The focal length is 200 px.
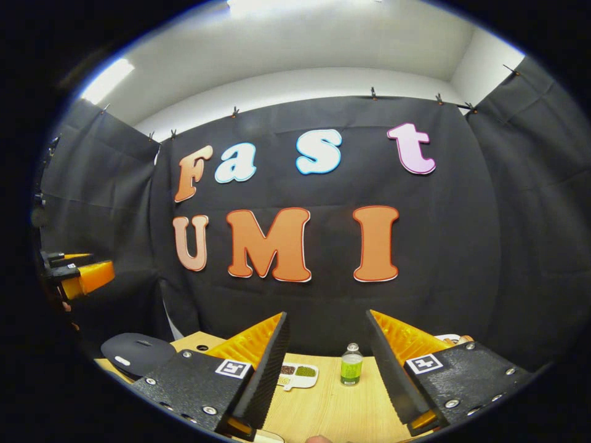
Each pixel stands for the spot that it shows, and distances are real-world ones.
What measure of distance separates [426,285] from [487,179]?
2.101ft

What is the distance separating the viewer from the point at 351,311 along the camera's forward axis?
2.093ft

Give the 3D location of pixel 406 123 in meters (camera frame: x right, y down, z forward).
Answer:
(0.502, -0.536, 0.716)

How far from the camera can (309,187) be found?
0.754m

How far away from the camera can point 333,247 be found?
69.8 cm

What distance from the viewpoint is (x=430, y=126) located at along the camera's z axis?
699mm

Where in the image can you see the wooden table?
[327, 409]

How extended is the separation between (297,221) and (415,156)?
23.40 inches

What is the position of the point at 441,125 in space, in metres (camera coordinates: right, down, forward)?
(0.718, -0.571, 0.686)

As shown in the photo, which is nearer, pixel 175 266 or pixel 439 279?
pixel 439 279

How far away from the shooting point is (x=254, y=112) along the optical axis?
0.896 m

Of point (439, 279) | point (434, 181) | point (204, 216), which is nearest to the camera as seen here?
point (439, 279)

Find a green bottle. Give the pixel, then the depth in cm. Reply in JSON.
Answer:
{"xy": [349, 366], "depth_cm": 37.3}

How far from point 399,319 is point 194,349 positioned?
34.78 inches

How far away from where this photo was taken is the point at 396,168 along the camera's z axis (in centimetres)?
69.2

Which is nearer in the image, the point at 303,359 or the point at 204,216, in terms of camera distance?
the point at 303,359

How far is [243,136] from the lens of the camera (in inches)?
34.12

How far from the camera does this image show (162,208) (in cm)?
88.4

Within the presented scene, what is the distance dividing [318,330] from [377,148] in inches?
34.41
